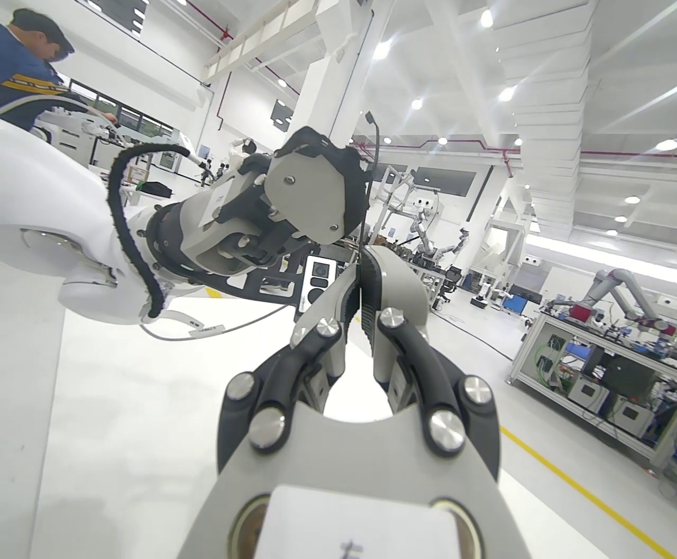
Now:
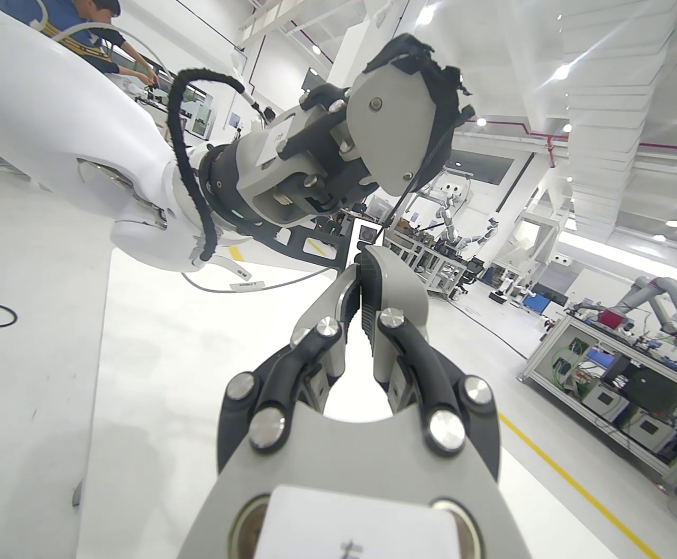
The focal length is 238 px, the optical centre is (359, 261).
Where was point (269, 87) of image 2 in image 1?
[237, 118]
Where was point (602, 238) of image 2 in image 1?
[563, 237]
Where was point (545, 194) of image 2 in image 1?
[507, 201]
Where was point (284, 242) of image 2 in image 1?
[240, 286]
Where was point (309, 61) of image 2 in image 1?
[276, 93]
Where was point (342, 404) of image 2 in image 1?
hidden
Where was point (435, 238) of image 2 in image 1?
[412, 251]
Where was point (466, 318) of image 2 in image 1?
[451, 327]
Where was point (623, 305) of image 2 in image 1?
[589, 298]
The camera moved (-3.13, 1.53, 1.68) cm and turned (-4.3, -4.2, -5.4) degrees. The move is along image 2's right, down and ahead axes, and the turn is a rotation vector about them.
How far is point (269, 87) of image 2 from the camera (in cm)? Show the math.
Match in image 1: (237, 118)
Lens distortion: small
With the camera's turn undone = (237, 118) rotated by (4.3, 4.2, 5.4) degrees = (268, 87)
Parallax in x = 268 - 269 = -1 px, too small to triangulate
Depth by eye ≈ 621.4 cm
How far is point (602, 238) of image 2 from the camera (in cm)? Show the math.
Match in image 1: (563, 237)
Lens distortion: small
With the camera's turn undone = (563, 237) rotated by (4.3, 4.2, 5.4) degrees = (600, 238)
Parallax in x = 600 - 602 = -2 px, too small to triangulate
Depth by eye ≈ 544.2 cm
